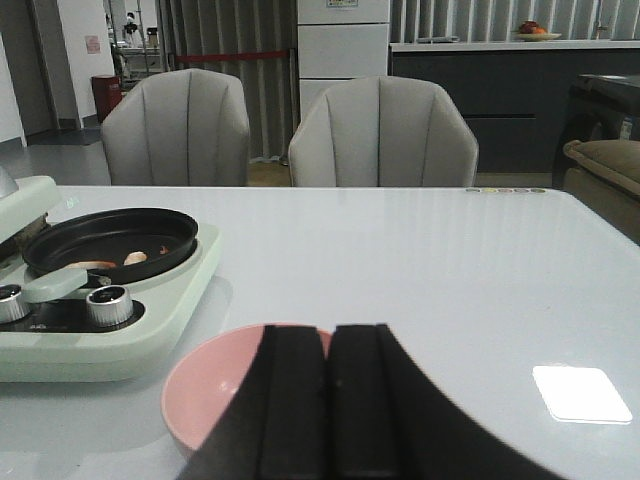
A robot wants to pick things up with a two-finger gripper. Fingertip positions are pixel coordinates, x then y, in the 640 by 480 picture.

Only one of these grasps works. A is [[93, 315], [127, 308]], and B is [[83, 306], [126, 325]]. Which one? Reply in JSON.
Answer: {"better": "B", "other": "too_narrow"}

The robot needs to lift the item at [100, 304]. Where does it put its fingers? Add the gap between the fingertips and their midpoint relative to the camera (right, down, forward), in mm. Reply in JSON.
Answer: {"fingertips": [[73, 319], [145, 304]], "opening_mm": 54, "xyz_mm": [-168, 68, 404]}

